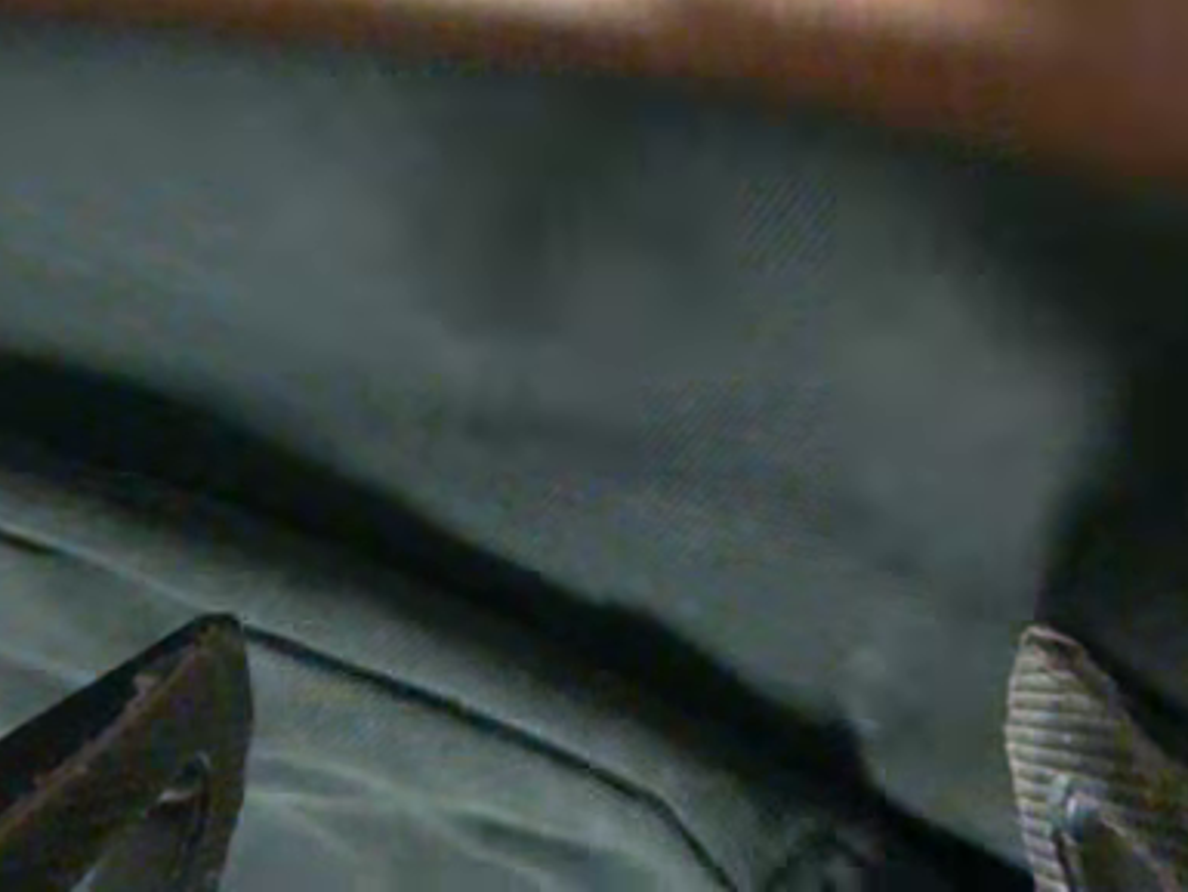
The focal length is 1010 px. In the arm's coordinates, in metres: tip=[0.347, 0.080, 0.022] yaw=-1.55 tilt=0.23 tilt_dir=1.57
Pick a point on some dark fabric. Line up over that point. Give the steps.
Dark fabric: pixel (757, 396)
Spot straight below the gripper: (692, 505)
Error right in the picture ~ 0.007 m
Error up in the picture ~ 0.017 m
Picture right, in the arm's axes = (cos(yaw), sin(yaw)) = (cos(-1.55), sin(-1.55)) = (0.021, -1.000)
Picture up, in the arm's axes = (-sin(yaw), cos(yaw)) = (1.000, 0.021)
Move = error right * picture right + error up * picture up = 0.007 * (0.021, -1.000) + 0.017 * (1.000, 0.021) = (0.017, -0.007) m
Target = tip + move = (0.347, 0.080) + (0.017, -0.007) = (0.364, 0.073) m
Length of the move = sqrt(0.017**2 + (-0.007)**2) = 0.018 m
Lined up before moving (within 0.02 m)? 0.018 < 0.02, so yes
